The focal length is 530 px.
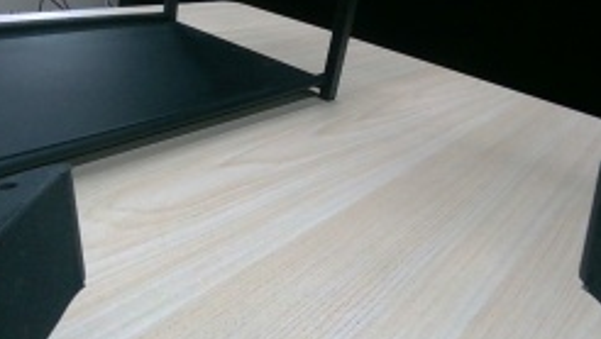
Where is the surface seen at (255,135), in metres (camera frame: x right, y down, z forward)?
(-0.029, -0.022, 0.337)

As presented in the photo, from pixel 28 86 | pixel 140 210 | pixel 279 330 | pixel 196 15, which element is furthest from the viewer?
pixel 196 15

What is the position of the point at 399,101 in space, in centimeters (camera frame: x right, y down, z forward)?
(8.3, -5.8, 44.8)

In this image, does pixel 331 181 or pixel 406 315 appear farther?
pixel 331 181

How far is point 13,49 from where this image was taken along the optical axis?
38.1 cm

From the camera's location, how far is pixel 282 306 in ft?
0.681

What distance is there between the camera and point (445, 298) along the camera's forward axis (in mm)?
230

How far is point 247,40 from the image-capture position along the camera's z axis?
1.713 ft

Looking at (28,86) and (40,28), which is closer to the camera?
(28,86)

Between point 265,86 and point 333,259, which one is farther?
point 265,86

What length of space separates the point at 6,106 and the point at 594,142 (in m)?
0.437

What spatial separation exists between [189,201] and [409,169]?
144 mm

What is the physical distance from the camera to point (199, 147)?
311 millimetres

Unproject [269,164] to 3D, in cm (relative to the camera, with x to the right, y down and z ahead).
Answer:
(-1.8, -0.3, 30.8)

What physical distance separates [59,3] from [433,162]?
1618 mm

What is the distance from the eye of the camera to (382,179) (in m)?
0.317

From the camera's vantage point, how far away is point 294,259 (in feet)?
0.768

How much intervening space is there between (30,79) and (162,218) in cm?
17.3

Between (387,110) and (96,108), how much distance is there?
21.7cm

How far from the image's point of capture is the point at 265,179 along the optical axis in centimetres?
29.2

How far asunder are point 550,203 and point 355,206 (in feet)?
0.429

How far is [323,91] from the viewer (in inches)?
16.19

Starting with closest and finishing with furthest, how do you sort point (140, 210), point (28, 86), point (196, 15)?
point (140, 210) → point (28, 86) → point (196, 15)
